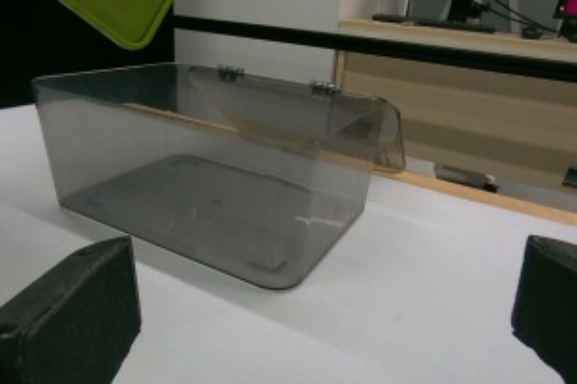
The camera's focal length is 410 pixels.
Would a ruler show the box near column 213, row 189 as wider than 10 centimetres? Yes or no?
Yes.
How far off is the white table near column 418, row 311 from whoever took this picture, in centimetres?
Looks like 25.6 centimetres.
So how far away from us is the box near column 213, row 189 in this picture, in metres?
0.248 metres or so.
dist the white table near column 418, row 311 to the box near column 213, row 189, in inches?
I'd say 5.8 inches.
